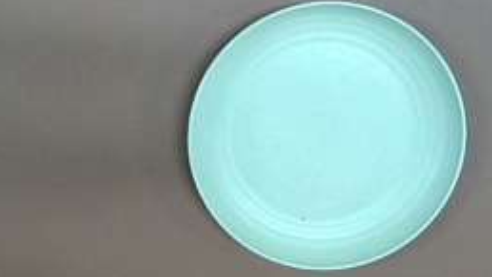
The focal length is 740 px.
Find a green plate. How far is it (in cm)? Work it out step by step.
Pixel: (328, 117)
Opposite edges: (189, 135), (464, 135)
Apparent span = 464 − 189 = 275 px
Real span ≈ 22.6 cm
Depth = focal length × real span ÷ apparent span = 740 × 22.6 ÷ 275 = 60.8 cm
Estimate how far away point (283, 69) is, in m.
0.609
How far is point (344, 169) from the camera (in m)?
0.625
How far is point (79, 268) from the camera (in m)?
0.663
